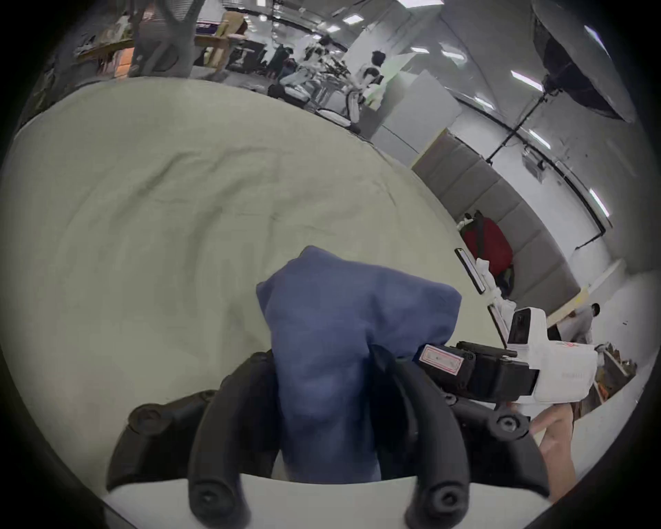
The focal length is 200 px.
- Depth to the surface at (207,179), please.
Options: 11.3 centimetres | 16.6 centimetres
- 16.6 centimetres
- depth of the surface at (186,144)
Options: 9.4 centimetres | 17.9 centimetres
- 17.9 centimetres
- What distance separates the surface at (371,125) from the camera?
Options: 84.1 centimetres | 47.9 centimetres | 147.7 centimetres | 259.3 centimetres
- 259.3 centimetres
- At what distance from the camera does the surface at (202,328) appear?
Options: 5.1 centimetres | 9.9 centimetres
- 9.9 centimetres
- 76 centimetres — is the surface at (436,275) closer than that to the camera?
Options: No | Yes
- Yes
